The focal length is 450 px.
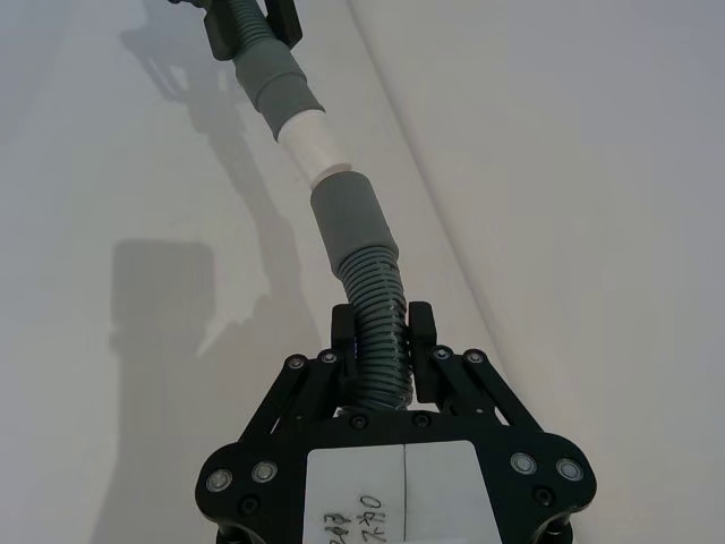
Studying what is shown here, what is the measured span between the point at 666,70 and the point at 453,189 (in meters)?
0.20

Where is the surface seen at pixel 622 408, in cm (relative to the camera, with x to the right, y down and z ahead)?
(22.8, 12.1, 39.0)

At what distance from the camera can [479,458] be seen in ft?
0.35

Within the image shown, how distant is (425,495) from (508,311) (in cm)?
38.0

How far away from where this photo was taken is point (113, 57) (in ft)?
0.91

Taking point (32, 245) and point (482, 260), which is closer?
point (32, 245)

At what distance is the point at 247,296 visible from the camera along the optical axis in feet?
0.86

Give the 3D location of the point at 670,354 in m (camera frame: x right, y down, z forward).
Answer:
(0.248, 0.067, 0.359)

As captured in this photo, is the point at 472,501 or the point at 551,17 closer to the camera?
the point at 472,501

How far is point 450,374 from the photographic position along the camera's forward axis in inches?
5.63

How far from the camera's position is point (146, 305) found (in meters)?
0.23

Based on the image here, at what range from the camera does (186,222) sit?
0.26 m

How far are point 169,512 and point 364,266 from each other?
0.471ft

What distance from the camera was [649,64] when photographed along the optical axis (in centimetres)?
35.5

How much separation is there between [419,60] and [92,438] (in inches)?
18.58

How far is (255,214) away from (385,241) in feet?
0.46

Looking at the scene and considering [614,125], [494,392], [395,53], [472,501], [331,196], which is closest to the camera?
[472,501]

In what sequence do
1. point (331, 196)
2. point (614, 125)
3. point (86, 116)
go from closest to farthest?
point (331, 196)
point (86, 116)
point (614, 125)

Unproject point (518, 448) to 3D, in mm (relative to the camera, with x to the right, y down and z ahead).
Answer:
(38, 43, 108)

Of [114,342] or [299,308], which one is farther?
[299,308]

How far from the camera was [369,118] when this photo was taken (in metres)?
0.43

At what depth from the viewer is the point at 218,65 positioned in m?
0.32

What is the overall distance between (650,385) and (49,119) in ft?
1.54
